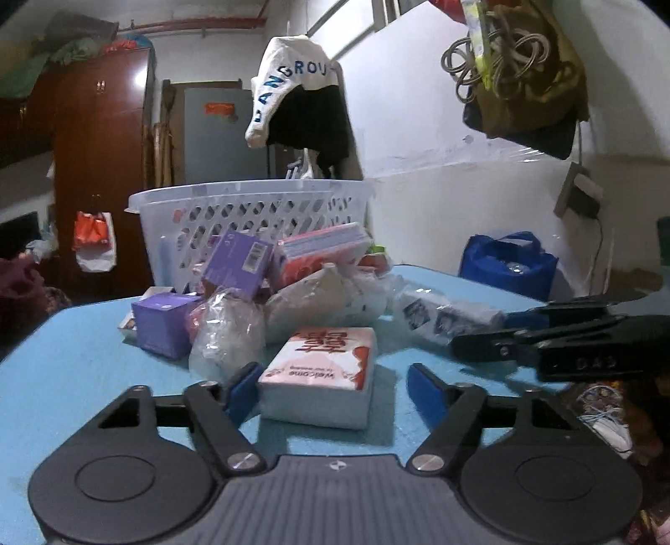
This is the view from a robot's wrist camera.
- How far does the camera sit from point (345, 271)? [centimetres] No need to be exact. Number only.
= 23
- How far does the camera sit from point (159, 107)? [centimetres] No need to be exact. Number only.
= 212
- How far does the camera sit from point (452, 264)? [centimetres] No need to be exact. Number only.
= 94
- How far does the camera sit from point (191, 47)? [centimetres] No need to be exact. Number only.
= 206
- How far does the camera sit from point (359, 106)? [centimetres] No need to be exact. Number only.
= 120
- How far does the camera sit from point (181, 68)? [centimetres] No need to be exact. Number only.
= 210
- What's the distance from my viewpoint to point (359, 133)? [centimetres] No need to be exact. Number only.
= 126
